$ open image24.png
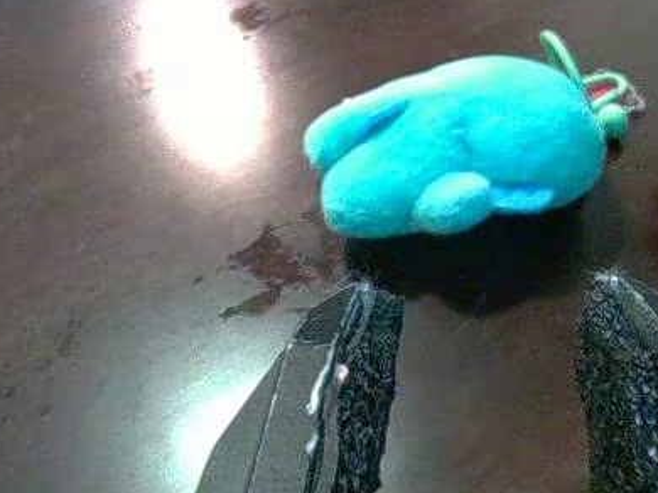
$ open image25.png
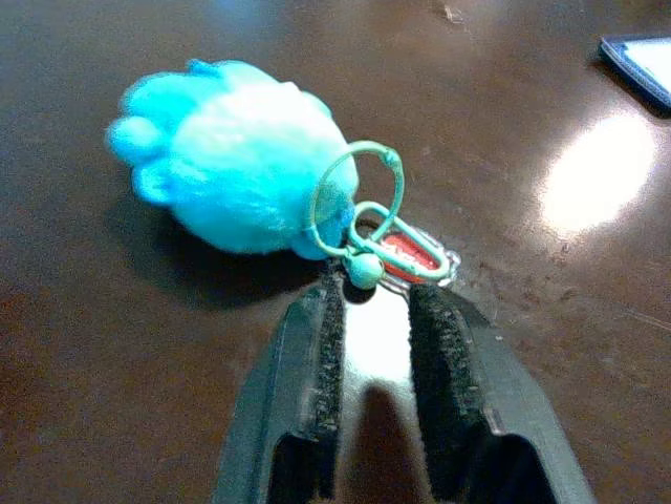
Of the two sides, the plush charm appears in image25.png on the left.
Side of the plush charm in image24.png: right.
